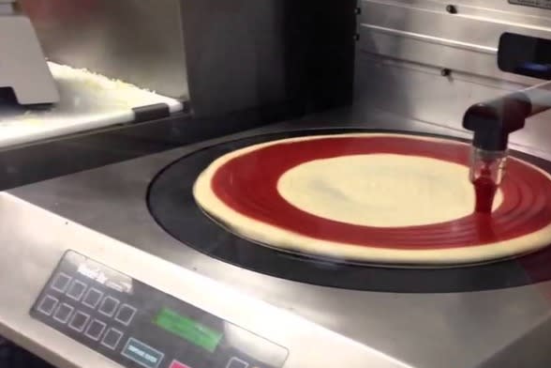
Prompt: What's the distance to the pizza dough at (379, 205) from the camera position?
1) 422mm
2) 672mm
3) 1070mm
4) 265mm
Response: 3)

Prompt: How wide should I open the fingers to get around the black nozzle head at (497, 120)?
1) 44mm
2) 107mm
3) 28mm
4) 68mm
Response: 1)

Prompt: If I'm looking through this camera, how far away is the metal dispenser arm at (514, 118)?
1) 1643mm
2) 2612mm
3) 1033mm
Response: 3)

